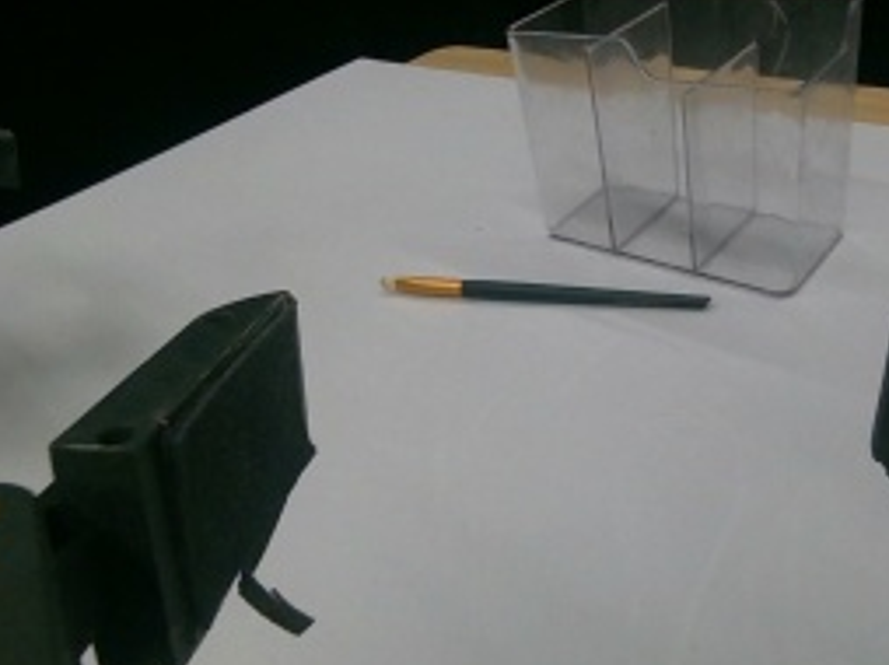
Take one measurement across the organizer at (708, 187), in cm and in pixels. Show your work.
Real span ≈ 13.2 cm
Edge pixels: (531, 136), (850, 142)
Span in pixels = √((850 − 531)² + (142 − 136)²) = 319 px
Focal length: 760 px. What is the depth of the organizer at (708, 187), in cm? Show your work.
Distance from the camera = focal length × real span / span in pixels = 760 × 13.2 / 319 = 31.4 cm
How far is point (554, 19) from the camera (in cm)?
33.6
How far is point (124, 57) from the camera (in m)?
0.91
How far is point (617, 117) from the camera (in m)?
0.30
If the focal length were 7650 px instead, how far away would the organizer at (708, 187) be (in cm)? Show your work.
Distance from the camera = focal length × real span / span in pixels = 7650 × 13.2 / 319 = 316.6 cm
